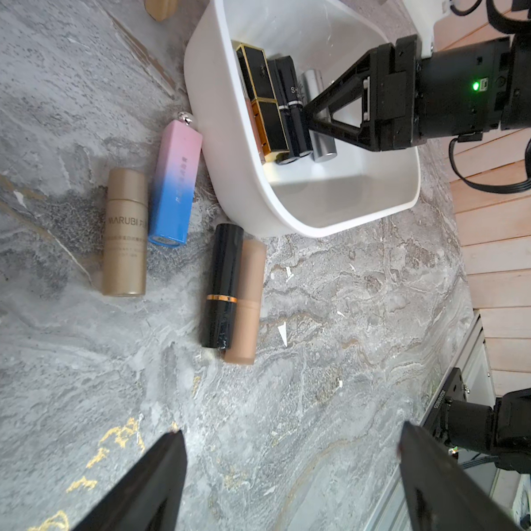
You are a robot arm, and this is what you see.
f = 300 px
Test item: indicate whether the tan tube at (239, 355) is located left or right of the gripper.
left
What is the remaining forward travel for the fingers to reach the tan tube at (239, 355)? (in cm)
9.0
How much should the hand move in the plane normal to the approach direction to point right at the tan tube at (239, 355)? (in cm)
3.5 to the left, then 4.7 down
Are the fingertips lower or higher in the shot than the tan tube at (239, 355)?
lower
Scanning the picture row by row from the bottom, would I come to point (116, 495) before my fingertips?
yes
